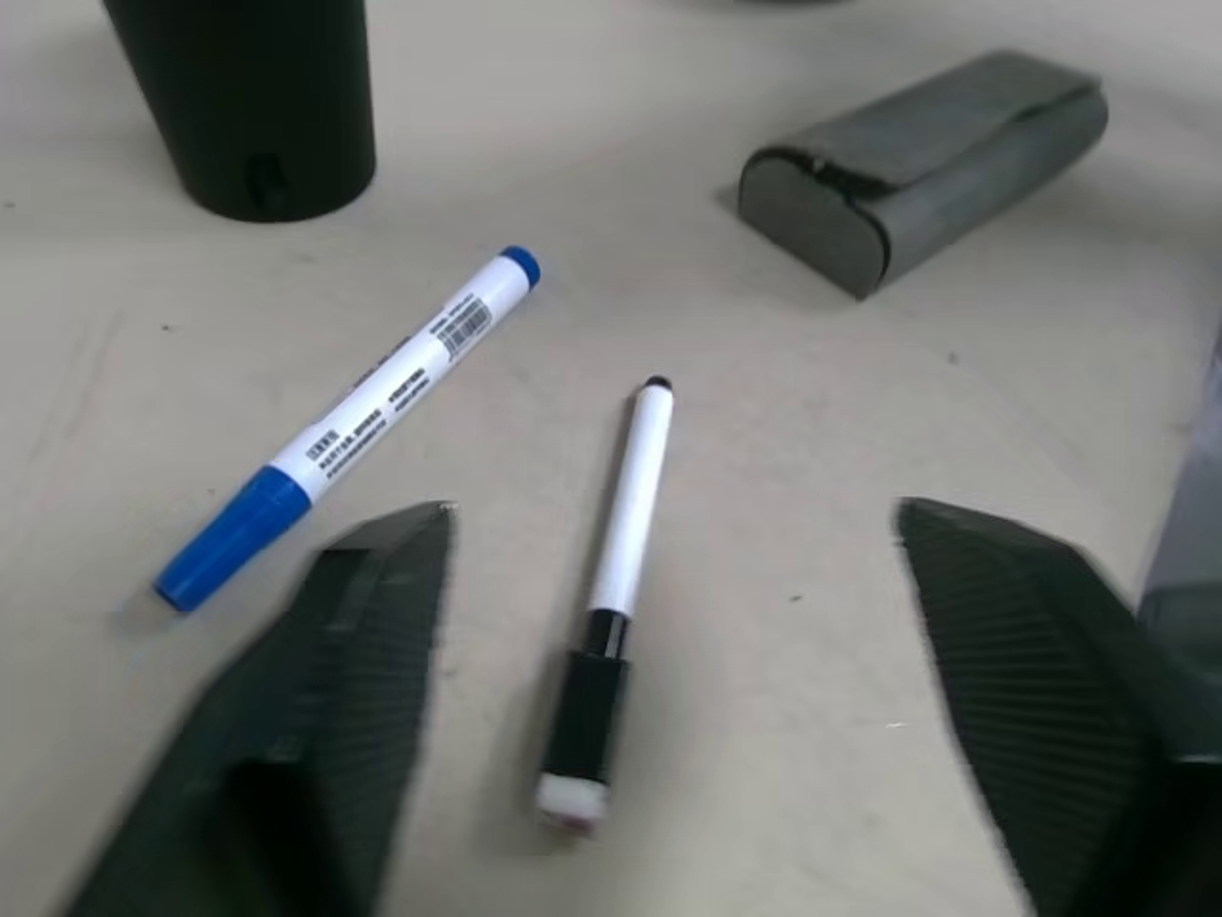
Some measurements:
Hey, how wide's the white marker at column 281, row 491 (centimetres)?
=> 1.2
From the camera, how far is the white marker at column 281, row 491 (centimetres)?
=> 15.5
